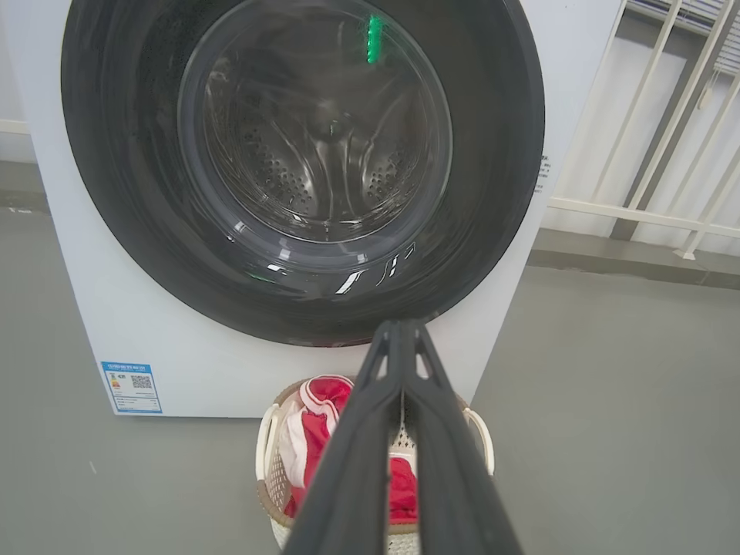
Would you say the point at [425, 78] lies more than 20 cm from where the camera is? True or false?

True

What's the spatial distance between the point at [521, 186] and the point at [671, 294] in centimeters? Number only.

132.2

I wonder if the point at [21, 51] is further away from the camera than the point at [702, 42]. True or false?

False

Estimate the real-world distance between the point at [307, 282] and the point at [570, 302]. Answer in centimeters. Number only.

97.4

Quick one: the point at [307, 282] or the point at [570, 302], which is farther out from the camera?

point at [570, 302]

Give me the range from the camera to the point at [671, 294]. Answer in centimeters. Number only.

130.0

